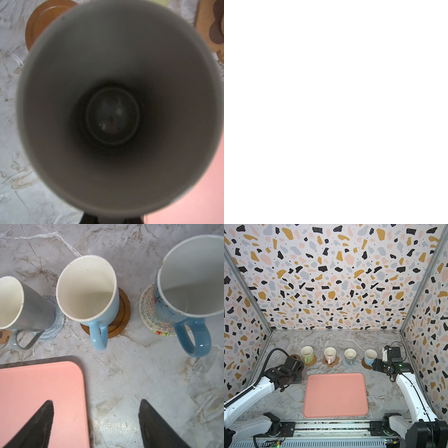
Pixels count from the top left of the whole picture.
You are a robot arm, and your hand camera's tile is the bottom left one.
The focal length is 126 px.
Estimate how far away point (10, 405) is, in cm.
30.2
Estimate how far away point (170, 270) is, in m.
0.162
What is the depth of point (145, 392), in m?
0.228
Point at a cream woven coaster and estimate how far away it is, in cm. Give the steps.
Pixel: (148, 311)
Endpoints: (143, 291), (163, 335)
Span in pixels = √((163 − 143)² + (335 − 291)²) = 48 px
Real span ≈ 8.7 cm
Depth = focal length × real span / span in pixels = 126 × 8.7 / 48 = 22.8 cm
